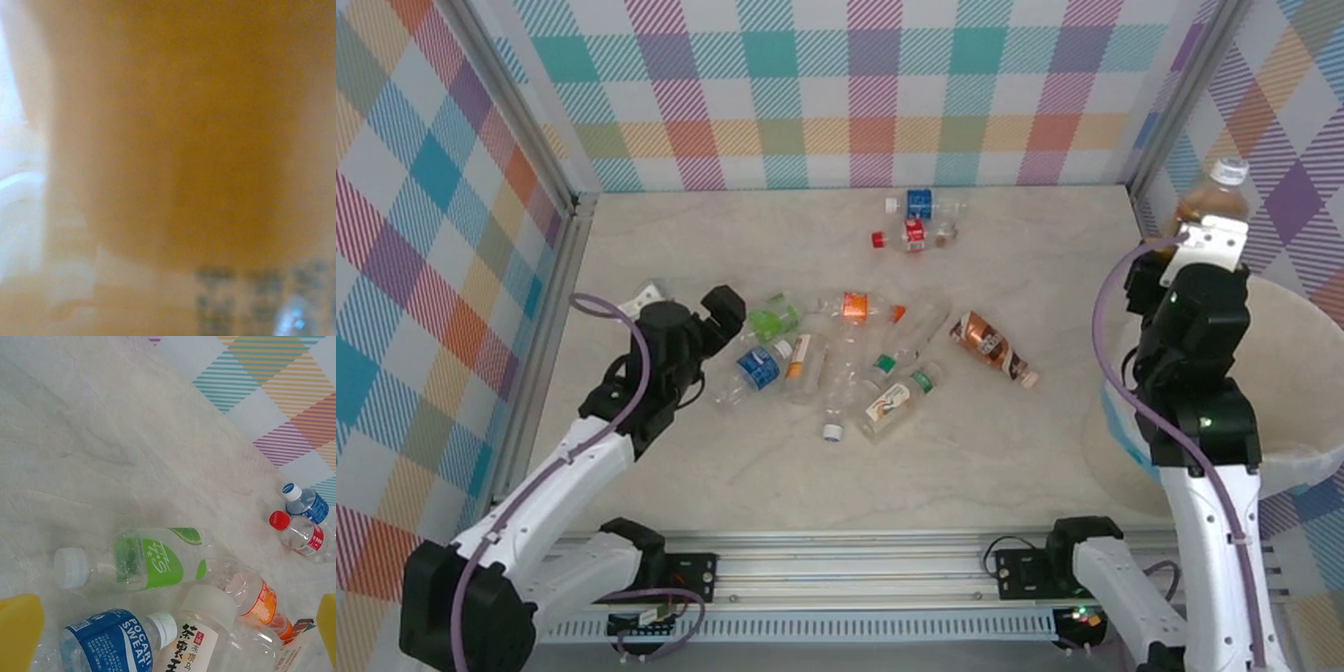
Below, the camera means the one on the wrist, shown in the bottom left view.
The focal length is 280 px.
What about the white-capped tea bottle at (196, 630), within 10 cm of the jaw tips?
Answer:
no
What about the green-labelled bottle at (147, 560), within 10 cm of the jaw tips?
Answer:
no
